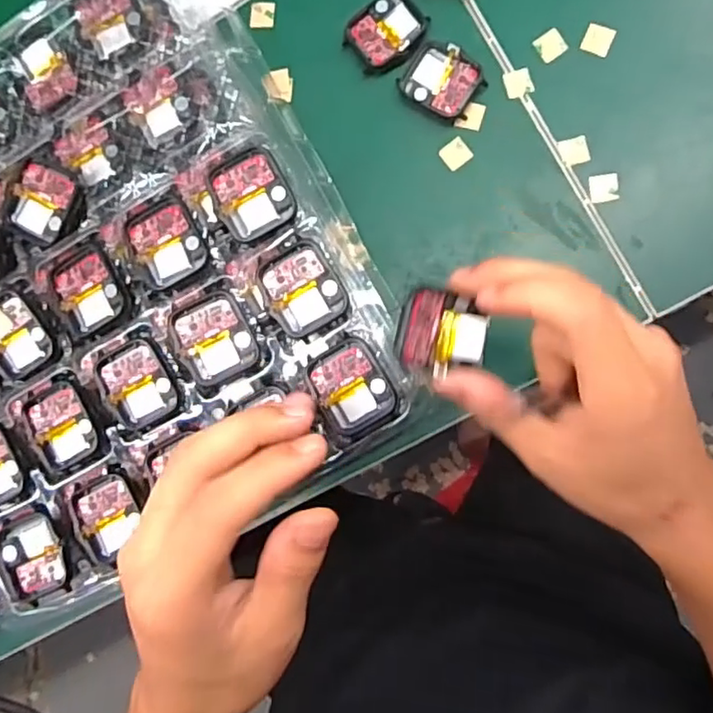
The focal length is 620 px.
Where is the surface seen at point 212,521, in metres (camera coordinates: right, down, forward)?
(-0.050, 0.058, 0.216)

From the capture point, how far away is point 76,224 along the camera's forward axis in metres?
0.334

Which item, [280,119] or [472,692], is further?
[472,692]

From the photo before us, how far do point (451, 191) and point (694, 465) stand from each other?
203 mm

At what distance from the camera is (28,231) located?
33.7cm

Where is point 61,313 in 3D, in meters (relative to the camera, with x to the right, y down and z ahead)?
(-0.159, -0.023, 0.334)

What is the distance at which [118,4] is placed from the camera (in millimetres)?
339

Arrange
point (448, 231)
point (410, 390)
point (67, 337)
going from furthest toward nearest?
point (448, 231) > point (67, 337) > point (410, 390)

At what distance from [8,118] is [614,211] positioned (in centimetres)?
34.9

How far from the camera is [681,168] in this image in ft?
1.149

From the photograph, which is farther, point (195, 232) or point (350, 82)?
point (350, 82)

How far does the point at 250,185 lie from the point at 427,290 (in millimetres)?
113

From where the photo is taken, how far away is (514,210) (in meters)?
0.371

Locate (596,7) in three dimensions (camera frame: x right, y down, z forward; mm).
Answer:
(140, -204, 362)

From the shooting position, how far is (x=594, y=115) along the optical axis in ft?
1.187

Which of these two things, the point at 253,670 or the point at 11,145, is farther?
the point at 11,145

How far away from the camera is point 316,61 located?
1.273ft

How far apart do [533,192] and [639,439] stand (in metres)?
0.185

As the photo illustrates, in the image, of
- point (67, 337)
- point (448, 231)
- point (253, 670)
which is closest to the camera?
point (253, 670)

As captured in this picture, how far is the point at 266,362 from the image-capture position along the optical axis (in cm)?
32.4

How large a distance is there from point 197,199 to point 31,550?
0.691ft

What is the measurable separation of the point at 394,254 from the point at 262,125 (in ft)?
0.354

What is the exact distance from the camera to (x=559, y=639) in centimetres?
42.0
